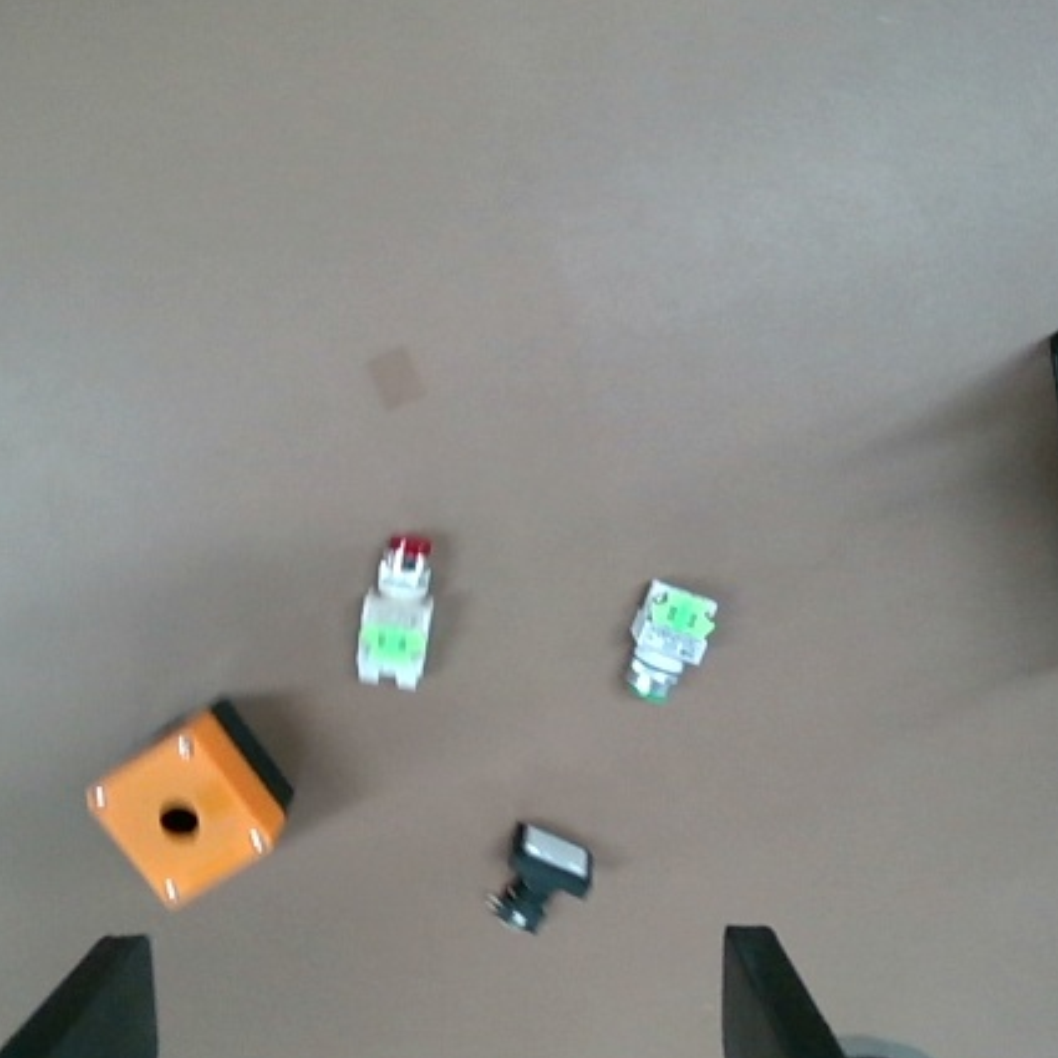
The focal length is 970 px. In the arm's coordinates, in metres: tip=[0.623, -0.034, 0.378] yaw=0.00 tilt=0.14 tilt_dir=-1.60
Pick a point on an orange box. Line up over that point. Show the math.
Orange box: pixel (195, 807)
Going straight down, the gripper lands at: (489, 540)
Gap right in the picture ≈ -0.158 m
Gap up in the picture ≈ -0.128 m
Picture right, in the arm's axes = (cos(yaw), sin(yaw)) = (cos(0.00), sin(0.00)) = (1.000, 0.000)
Picture up, in the arm's axes = (-sin(yaw), cos(yaw)) = (0.000, 1.000)
Move = gap right × picture right + gap up × picture up = -0.158 × (1.000, 0.000) + (-0.128) × (0.000, 1.000) = (-0.158, -0.128) m
Target = tip + move = (0.623, -0.034) + (-0.158, -0.128) = (0.465, -0.162) m
Length of the move = √((-0.158)² + (-0.128)²) = 0.203 m
Lined up already (within 0.02 m)? 0.203 ≥ 0.02, so no
